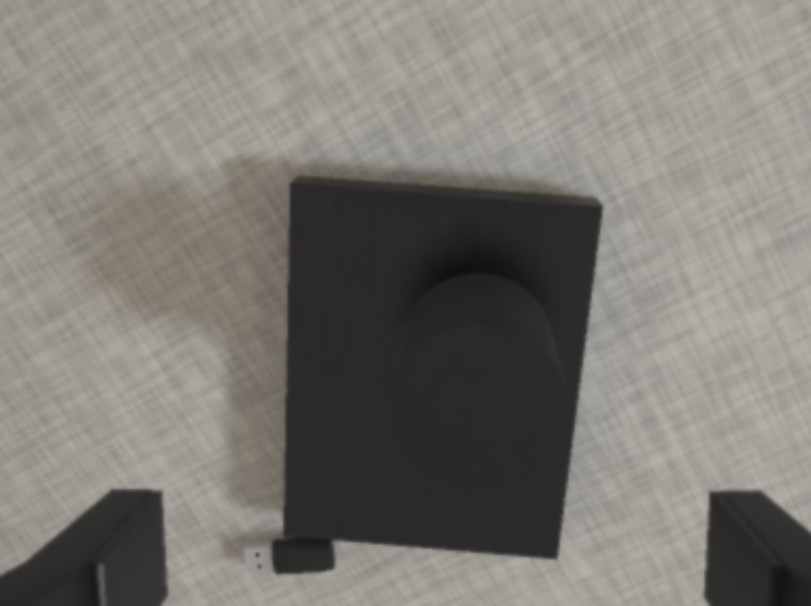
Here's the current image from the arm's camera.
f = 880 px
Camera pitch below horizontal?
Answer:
72 deg
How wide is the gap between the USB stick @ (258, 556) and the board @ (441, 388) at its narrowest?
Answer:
0.3 in
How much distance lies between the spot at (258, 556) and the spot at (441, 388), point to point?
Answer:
5.8 in
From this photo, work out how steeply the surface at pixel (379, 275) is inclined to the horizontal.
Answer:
0 deg
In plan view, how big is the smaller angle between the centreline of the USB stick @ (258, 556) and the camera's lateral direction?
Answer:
5 deg
